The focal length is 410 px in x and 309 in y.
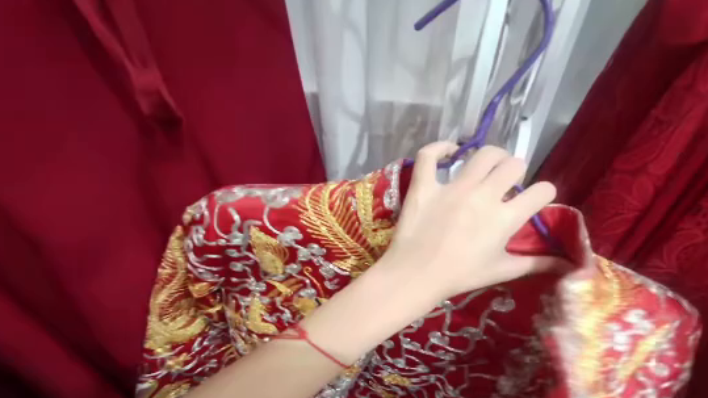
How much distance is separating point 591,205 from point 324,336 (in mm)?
261

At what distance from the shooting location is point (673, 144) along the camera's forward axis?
0.899ft

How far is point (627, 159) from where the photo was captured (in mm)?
306

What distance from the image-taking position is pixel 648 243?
0.956 feet

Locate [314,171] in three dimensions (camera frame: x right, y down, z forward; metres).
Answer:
(-0.046, -0.039, 0.562)

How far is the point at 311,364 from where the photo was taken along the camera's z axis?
0.209 metres

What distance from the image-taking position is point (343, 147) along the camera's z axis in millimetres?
592

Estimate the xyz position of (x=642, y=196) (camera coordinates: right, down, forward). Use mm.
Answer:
(213, -5, 293)

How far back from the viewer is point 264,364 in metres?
0.209

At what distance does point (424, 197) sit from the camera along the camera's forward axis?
0.795ft

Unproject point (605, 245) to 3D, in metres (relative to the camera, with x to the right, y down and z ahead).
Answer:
(0.209, 0.047, 0.319)

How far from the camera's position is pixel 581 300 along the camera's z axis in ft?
0.626

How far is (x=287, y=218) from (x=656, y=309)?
259mm

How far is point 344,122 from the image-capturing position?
0.575m
